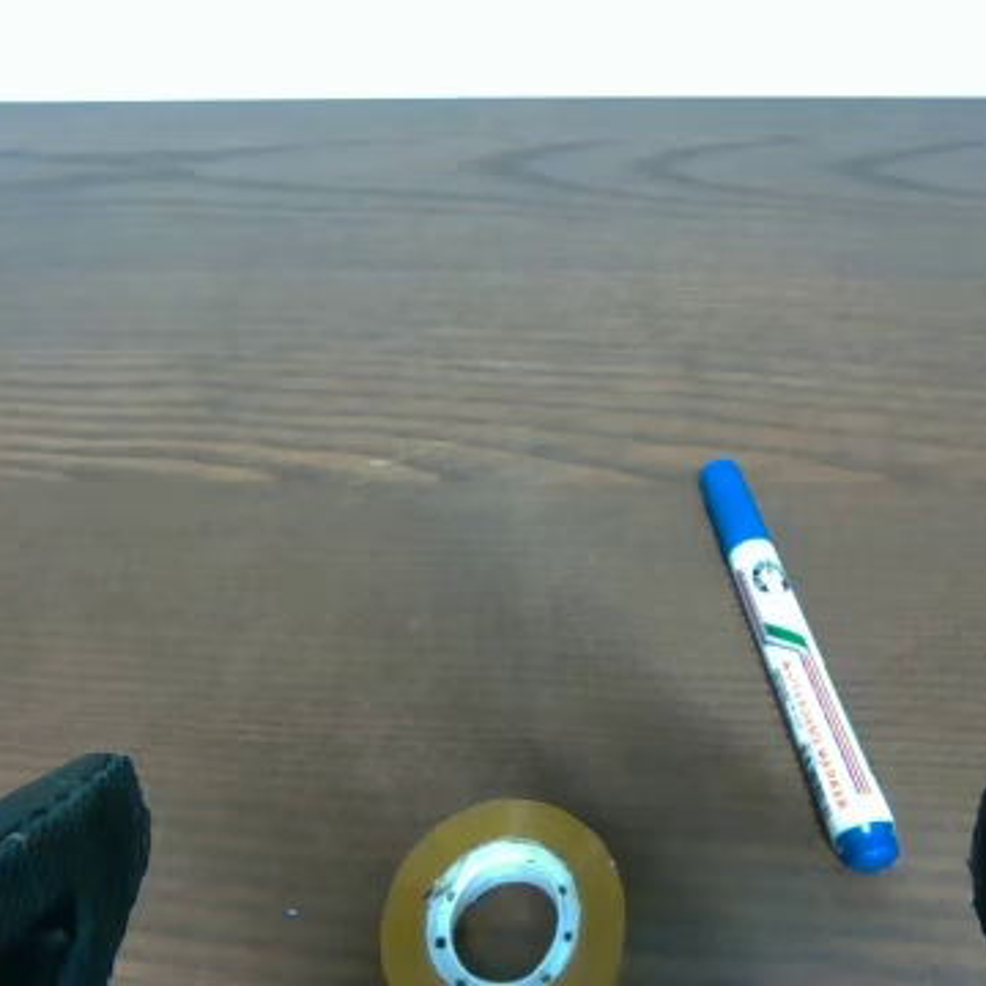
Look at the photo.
In the camera's view, which way would the tape roll at [510, 839] need to slide to line up with the marker at [839, 779]: left or right?
=> right
Counting sideways only, which of the marker at [839, 779] or the tape roll at [510, 839] sits farther from the right side of the frame?
=> the tape roll
